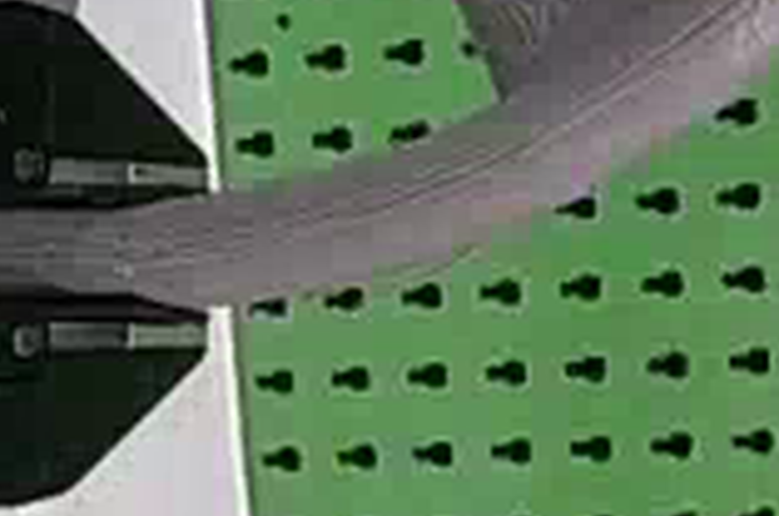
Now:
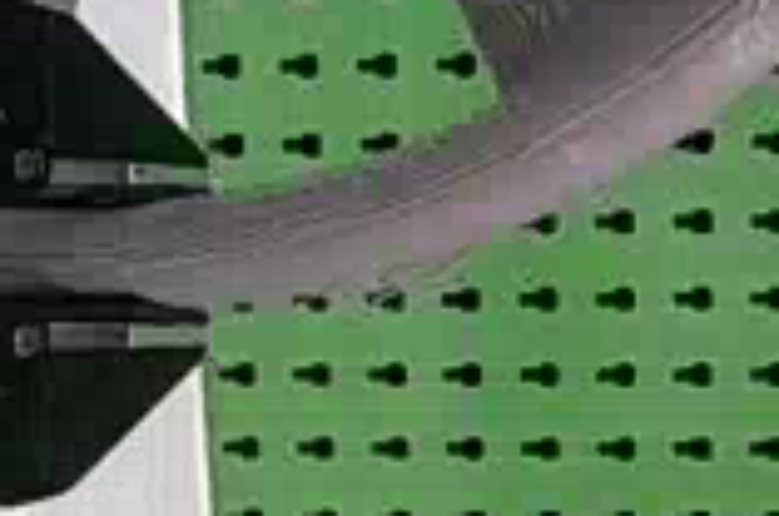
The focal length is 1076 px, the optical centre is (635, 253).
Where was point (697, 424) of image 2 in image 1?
[760, 494]
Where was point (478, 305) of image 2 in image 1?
[523, 377]
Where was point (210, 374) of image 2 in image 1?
[255, 458]
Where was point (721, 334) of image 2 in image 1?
out of view
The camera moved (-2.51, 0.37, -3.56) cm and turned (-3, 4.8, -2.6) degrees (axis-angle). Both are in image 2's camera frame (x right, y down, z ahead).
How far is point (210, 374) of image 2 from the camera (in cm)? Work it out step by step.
In image 1: (255, 458)
Lens distortion: small
With the camera's turn undone = (255, 458) rotated by (3, -4.8, 2.6) degrees = (146, 386)
Shift in x = 146 - 210 = -64 px
Pixels from centre = 146 - 635 = -489 px
Depth = (focal length * move right - pixels from centre * move ahead) / shift = (1076 * (-2.51) - (-489) * (-3.56)) / (-64) = (-2700.76 - 1740.84) / (-64) = -4441.6 / (-64) = 69.4 cm
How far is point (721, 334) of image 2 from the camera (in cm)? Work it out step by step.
In image 1: out of view, so can't triangulate
Estimated depth: about 69.5 cm
